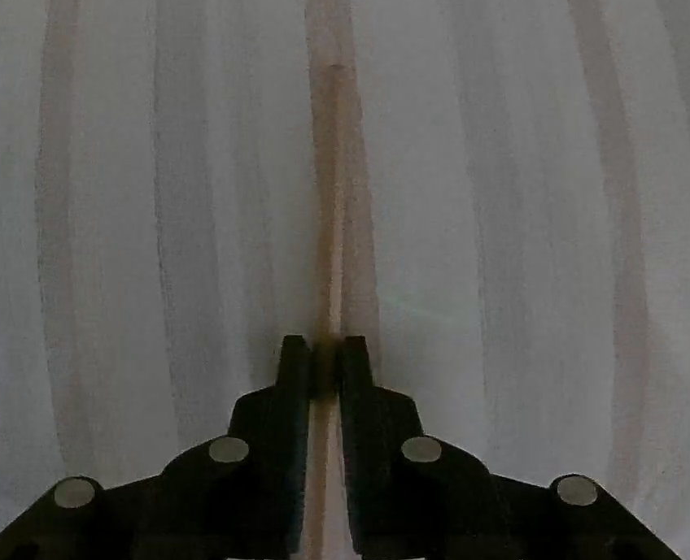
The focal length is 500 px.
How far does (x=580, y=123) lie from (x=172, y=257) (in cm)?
14.3

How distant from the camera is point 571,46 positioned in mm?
151

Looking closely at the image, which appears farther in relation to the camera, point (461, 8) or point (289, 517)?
point (461, 8)

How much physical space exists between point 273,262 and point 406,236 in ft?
0.135

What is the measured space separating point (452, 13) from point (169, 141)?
10.4 centimetres

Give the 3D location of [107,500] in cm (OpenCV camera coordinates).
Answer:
(-3.7, 3.6, 6.9)

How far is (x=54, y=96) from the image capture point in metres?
0.149

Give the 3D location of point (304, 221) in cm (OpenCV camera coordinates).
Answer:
(-1.2, -1.8, 15.3)

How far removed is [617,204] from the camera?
0.152 metres

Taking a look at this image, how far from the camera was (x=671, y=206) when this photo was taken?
5.99 inches

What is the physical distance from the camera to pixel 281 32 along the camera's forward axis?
0.491 feet

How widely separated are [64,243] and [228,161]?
2.52 inches

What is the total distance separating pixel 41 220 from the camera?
15.1 cm

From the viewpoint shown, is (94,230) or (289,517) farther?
(94,230)

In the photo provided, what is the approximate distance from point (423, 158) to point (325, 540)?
0.419 ft

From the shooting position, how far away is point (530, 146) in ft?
0.499

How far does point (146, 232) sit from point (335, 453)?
0.090m

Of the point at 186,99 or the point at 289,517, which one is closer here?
the point at 289,517

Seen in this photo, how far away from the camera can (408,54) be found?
151 mm

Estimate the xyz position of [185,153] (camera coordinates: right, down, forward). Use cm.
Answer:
(-5.1, -4.0, 15.1)

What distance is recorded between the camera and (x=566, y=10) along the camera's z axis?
15.0cm
